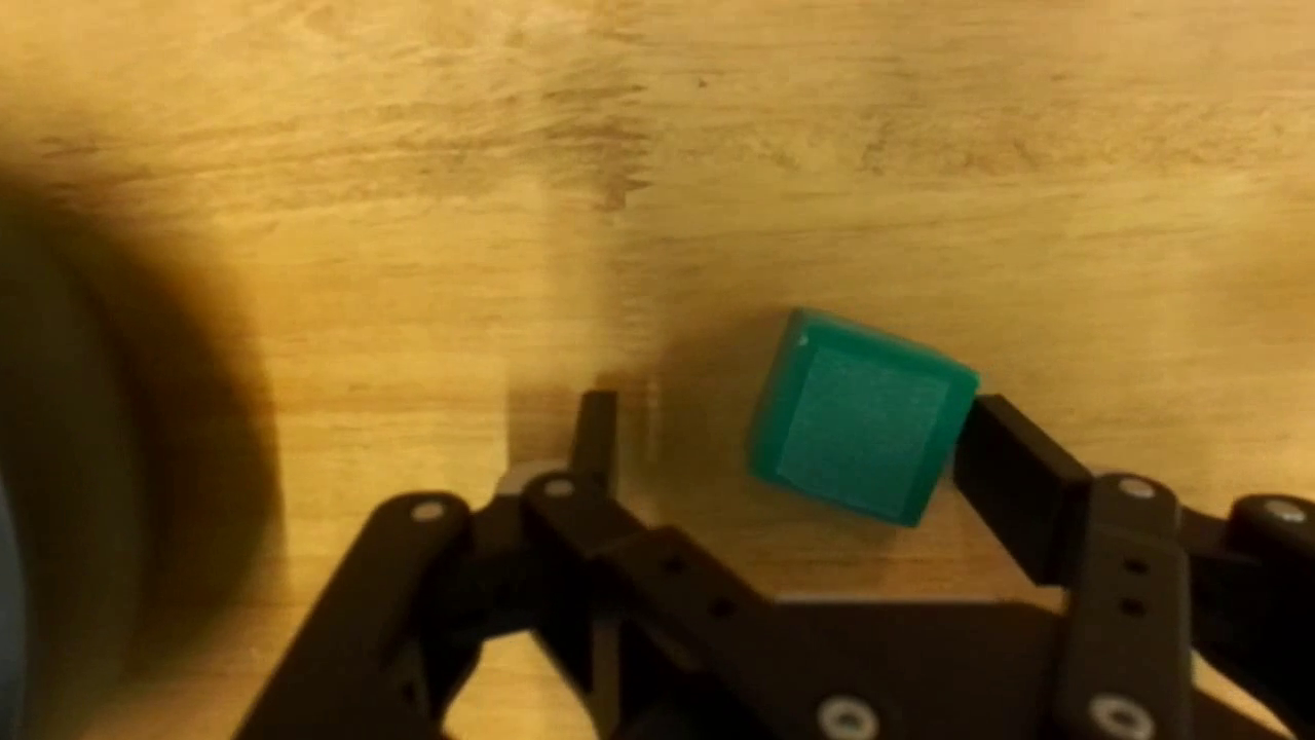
How much jaw opening does the green block require?
1.4 inches
How far into the scene is the green block, counting from the camera?
5.3 inches
